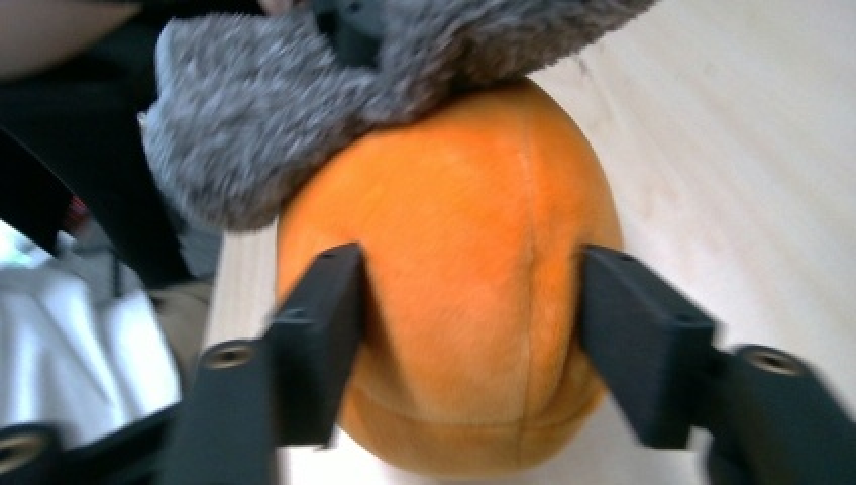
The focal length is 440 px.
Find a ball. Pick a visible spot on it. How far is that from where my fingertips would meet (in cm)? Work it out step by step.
Where the fingertips would meet: at (462, 268), depth ≈ 11.2 cm
Ball: at (455, 203), depth ≈ 9.1 cm
Ahead = object depth − fingertip depth = 9.1 − 11.2 = -2.1 cm
Right of the fingertips ≈ -0.3 cm
Down from the fingertips ≈ -1.5 cm
Straight-line distance = √(ahead² + right² + down²) = √((-2.1)² + (-0.3)² + (-1.5)²) = 2.6 cm
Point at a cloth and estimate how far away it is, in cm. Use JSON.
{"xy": [253, 112], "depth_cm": 11.8}
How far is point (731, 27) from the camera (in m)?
0.346
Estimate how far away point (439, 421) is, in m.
0.086
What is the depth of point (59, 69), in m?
0.319
